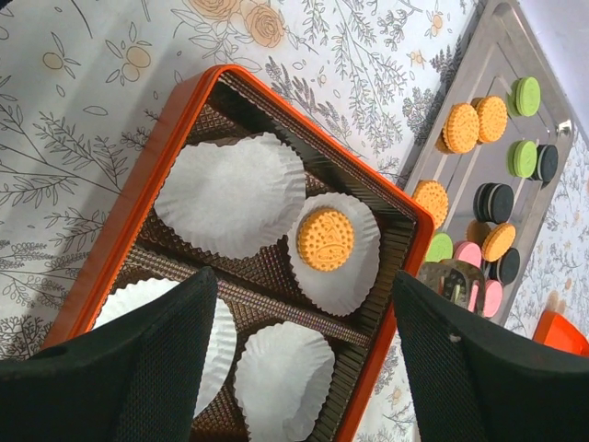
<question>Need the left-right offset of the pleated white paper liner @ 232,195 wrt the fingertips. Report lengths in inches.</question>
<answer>left 2.0 inches</answer>
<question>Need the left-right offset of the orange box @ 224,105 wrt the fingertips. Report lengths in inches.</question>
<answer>left 1.9 inches</answer>
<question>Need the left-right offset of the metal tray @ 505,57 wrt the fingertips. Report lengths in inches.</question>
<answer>right 8.5 inches</answer>
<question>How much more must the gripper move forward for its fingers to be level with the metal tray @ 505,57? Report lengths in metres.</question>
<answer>0.339 metres</answer>
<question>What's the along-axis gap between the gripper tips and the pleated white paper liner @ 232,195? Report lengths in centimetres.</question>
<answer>10.0 centimetres</answer>
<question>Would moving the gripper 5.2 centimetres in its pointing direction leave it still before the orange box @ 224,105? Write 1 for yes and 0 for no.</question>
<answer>1</answer>
